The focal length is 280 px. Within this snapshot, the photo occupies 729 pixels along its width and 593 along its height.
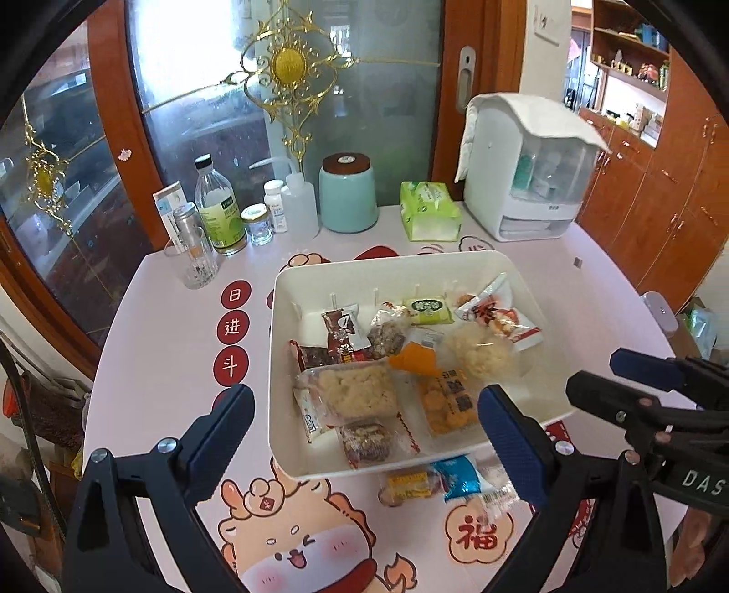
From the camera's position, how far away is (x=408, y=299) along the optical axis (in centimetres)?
40.5

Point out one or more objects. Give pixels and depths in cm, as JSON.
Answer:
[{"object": "worktop", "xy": [160, 328], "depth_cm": 39.2}, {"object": "green tissue pack", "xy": [431, 212], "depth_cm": 46.8}, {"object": "teal canister", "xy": [349, 194], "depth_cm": 46.4}, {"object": "white cabinet", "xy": [529, 169], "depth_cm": 41.7}]

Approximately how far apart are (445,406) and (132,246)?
2.747ft

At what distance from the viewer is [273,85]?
36.7cm

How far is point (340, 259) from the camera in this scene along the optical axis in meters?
0.48

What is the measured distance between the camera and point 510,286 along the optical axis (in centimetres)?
34.7

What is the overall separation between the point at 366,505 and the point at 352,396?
0.12 metres

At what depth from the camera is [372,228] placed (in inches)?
21.26

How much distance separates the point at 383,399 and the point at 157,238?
1.967 ft

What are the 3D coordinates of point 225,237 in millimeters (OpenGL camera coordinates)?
(-255, 134, -465)

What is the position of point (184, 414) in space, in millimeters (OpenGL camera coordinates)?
(-240, -141, -303)

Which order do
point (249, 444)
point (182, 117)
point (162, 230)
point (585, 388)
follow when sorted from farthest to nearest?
point (162, 230), point (182, 117), point (249, 444), point (585, 388)

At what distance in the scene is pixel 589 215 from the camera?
147.4 cm

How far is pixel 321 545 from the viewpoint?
0.21 metres

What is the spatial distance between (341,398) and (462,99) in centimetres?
60.2

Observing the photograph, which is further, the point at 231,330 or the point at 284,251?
the point at 284,251

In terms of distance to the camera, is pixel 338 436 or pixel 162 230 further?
pixel 162 230

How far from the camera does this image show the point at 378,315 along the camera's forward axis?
37.9cm
